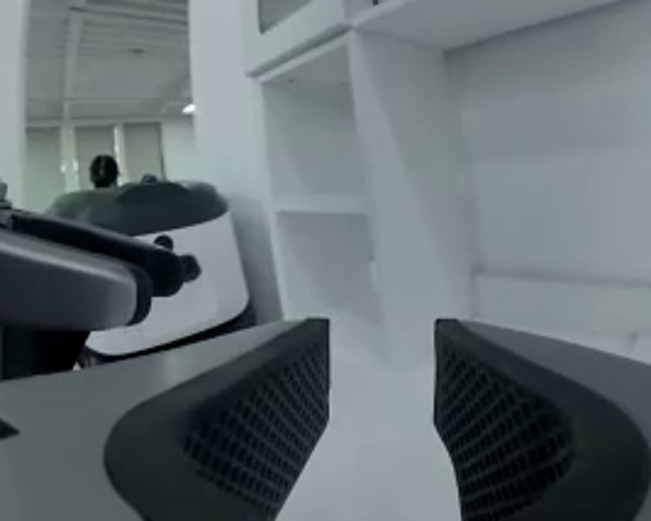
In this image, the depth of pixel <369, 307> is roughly 80 centimeters.
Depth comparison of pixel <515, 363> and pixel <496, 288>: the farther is pixel <496, 288>.
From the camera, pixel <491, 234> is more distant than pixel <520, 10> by 26 centimeters.
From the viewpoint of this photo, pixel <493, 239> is 62 centimeters away.
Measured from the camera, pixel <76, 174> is 541 centimeters away.
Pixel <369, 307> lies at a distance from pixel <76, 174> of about 627 centimeters.
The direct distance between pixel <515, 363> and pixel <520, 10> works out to 50 centimeters.
